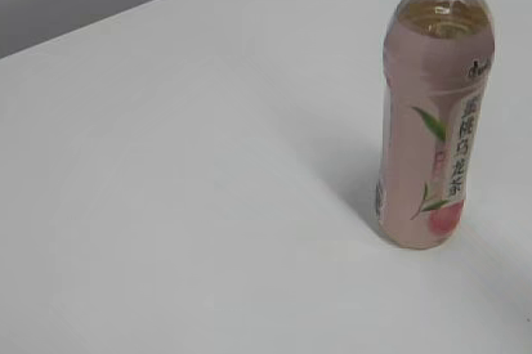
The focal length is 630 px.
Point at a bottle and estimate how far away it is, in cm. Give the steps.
Location: (441, 31)
Opposite edges: (386, 107), (479, 112)
Size in the image = sqrt((479 - 386)**2 + (112 - 107)**2) = 93 px
Physical size ~ 5.3 cm
Distance = focal length * physical size / size in the image = 630 * 5.3 / 93 = 35.9 cm
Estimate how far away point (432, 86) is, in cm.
34.5
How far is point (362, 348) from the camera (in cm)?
40.3
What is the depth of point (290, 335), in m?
0.41
